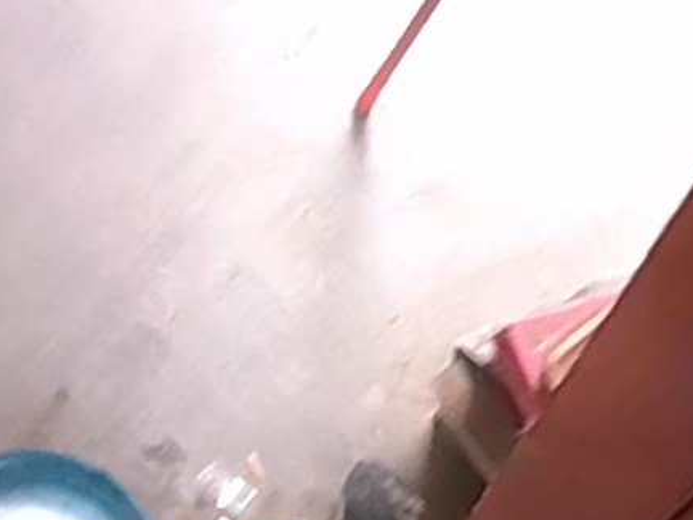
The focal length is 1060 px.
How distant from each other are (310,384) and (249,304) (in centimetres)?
15.6

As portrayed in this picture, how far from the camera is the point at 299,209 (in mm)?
1654

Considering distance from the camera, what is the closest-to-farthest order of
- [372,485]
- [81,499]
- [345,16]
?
[81,499]
[372,485]
[345,16]

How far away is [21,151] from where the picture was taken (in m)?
1.62

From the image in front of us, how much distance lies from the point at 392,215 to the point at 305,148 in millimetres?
178

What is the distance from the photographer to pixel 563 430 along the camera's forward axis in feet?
3.07

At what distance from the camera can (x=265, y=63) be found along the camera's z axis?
5.911 feet

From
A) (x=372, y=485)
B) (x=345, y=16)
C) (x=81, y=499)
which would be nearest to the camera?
(x=81, y=499)

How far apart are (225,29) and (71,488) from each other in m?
0.90

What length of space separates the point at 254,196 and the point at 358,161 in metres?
0.18

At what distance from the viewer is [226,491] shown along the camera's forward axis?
1.34 meters

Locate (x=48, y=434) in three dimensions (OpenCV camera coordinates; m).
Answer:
(-0.401, 0.234, 1.370)

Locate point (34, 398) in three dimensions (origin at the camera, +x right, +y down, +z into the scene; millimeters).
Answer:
(-429, 190, 1397)

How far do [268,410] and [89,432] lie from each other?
246 mm

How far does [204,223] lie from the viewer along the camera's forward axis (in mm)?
1610

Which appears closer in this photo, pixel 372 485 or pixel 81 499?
pixel 81 499

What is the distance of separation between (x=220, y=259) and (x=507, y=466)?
0.67m

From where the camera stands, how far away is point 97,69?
1733 millimetres

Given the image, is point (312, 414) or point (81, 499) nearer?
point (81, 499)

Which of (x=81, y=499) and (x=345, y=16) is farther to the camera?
(x=345, y=16)

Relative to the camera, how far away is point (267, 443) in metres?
1.41

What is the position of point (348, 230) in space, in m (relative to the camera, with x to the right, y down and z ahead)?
(-0.006, -0.044, 1.650)

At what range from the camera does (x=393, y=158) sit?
173.0 cm
